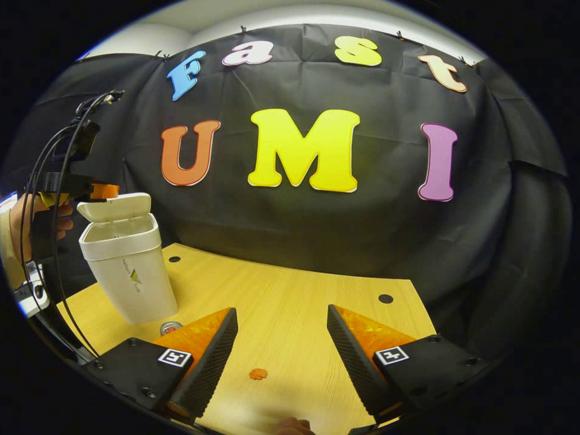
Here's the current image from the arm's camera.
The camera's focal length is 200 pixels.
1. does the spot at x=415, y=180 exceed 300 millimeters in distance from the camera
yes
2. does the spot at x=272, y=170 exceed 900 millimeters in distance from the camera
no
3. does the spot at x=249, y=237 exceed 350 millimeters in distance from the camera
yes
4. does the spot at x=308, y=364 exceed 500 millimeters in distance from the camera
no
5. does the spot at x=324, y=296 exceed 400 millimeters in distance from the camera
yes
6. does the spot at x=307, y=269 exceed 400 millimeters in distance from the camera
yes
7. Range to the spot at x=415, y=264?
594 millimeters
